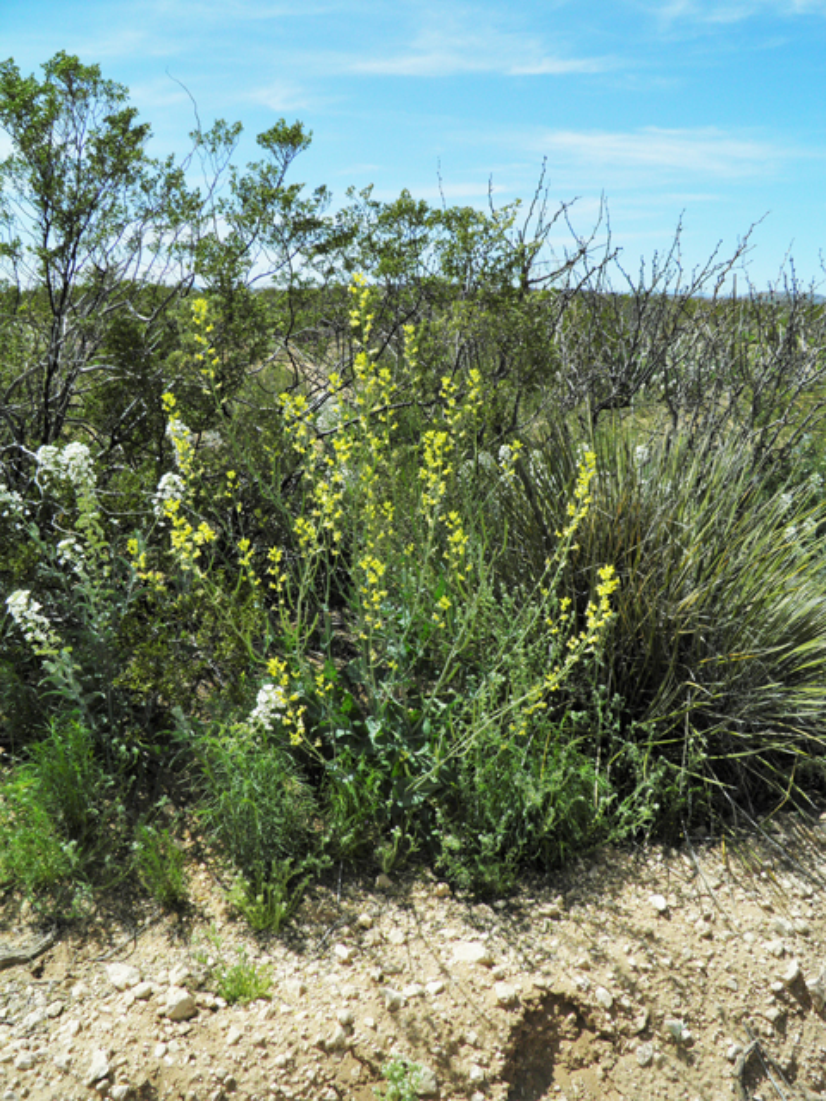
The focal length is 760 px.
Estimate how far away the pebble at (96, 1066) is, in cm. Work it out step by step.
Opposite edges: (102, 1050), (89, 1086)
Actual size ≈ 10.2 cm
Size in the image = √((102 - 89)² + (1086 - 1050)²) = 38 px
Depth = focal length · actual size / size in the image = 760 · 10.2 / 38 = 204.0 cm
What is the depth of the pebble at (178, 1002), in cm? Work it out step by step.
Opposite edges: (179, 987), (179, 1021)
Actual size ≈ 9.9 cm
Size in the image = 1021 - 987 = 34 px
Depth = focal length · actual size / size in the image = 760 · 9.9 / 34 = 221.3 cm
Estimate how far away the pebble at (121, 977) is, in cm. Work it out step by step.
Opposite edges: (107, 975), (141, 975)
Actual size ≈ 10.6 cm
Size in the image = 141 - 107 = 34 px
Depth = focal length · actual size / size in the image = 760 · 10.6 / 34 = 236.9 cm
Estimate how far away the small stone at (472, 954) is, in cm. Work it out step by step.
Opposite edges: (452, 949), (491, 956)
Actual size ≈ 12.6 cm
Size in the image = √((491 - 452)² + (956 - 949)²) = 40 px
Depth = focal length · actual size / size in the image = 760 · 12.6 / 40 = 239.4 cm
